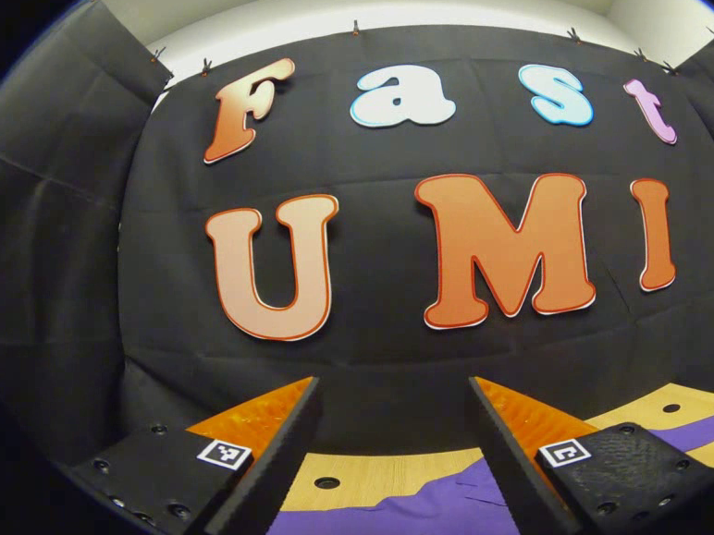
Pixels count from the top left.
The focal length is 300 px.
Straight-line distance, the point at [592, 163] to the point at [521, 45]?
A: 69 inches
B: 45 inches
C: 19 inches
D: 29 inches
Answer:
C
What's farther from the viewpoint: the point at [412, 470] or the point at [509, 416]?
A: the point at [509, 416]
B: the point at [412, 470]
Answer:
B
How far off is the point at [521, 45] from whoever took this picture?
A: 21 inches
B: 46 inches
C: 10 inches
D: 4 inches
Answer:
A
So how far away from us is the point at [445, 160] in this picture?
A: 22 inches
B: 12 inches
Answer:
A
please estimate depth for the point at [315, 280]
A: 23 inches
B: 65 inches
C: 110 inches
D: 39 inches
Answer:
A
Depth to the point at [592, 163], please.
A: 19 inches
B: 10 inches
Answer:
A
